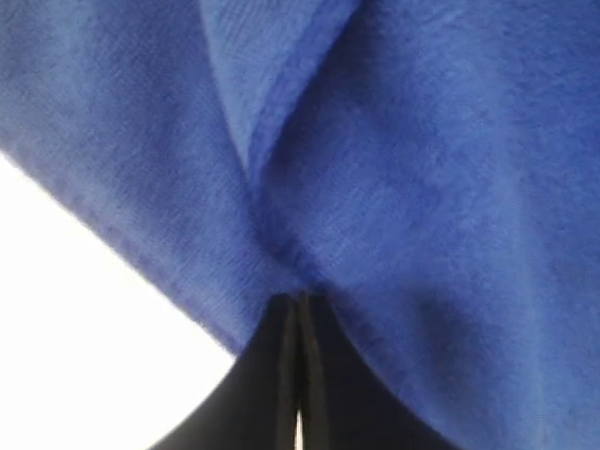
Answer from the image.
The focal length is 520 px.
Is the distance from the camera to the spot at (426, 270) smaller than the distance from the camera to the spot at (283, 371)? Return a boolean.
Answer:
False
So how far away from us is the towel at (429, 175) in this picture?
Answer:
Close to 10 cm.
Camera-to-spot at (73, 69) range?
Answer:
I'd say 10 cm.
Estimate the camera's range to the spot at (444, 269).
Answer:
The camera is 11 cm from the spot at (444, 269).
Report the depth value at the spot at (462, 58).
Answer:
9 cm or so.
depth from camera for the spot at (284, 30)
Answer:
It's about 9 cm away.
